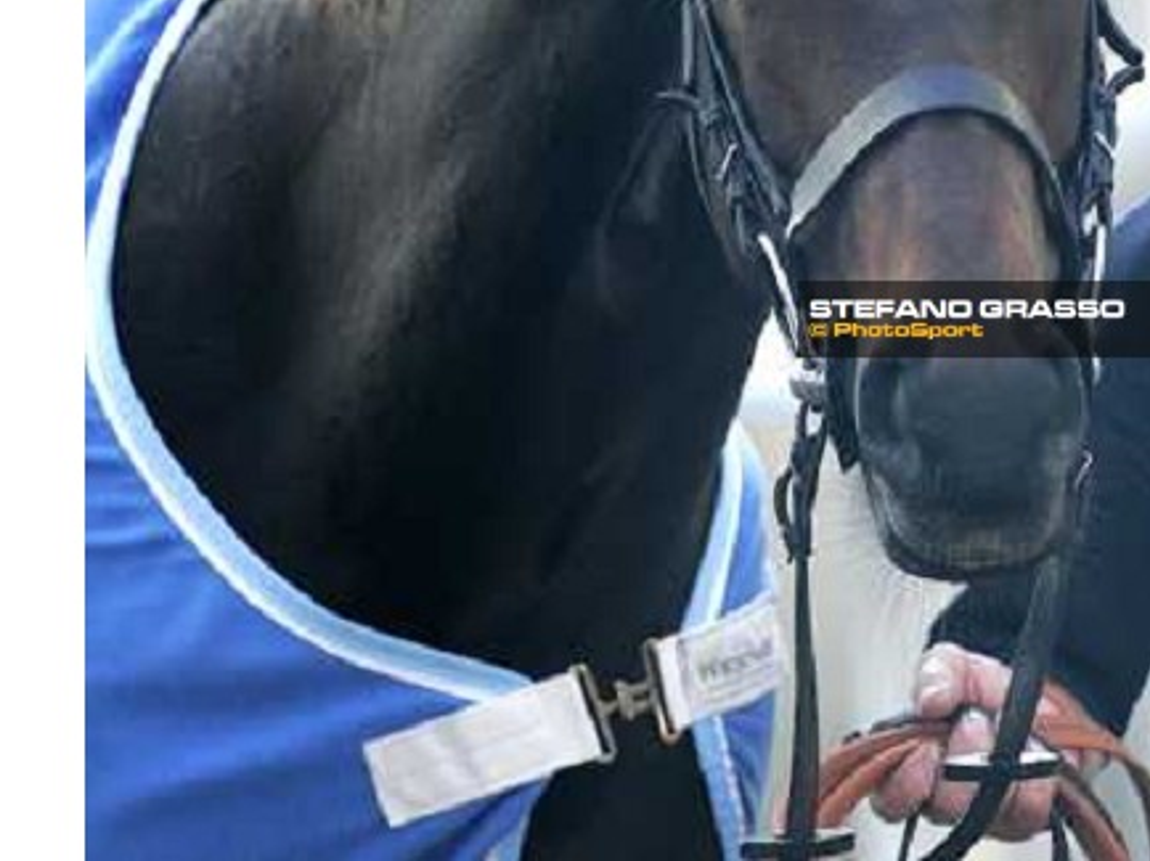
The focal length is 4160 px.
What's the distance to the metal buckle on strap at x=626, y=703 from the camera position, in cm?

239 cm

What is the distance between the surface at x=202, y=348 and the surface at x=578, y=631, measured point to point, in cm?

27 cm

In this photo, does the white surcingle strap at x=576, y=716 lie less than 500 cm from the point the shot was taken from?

yes

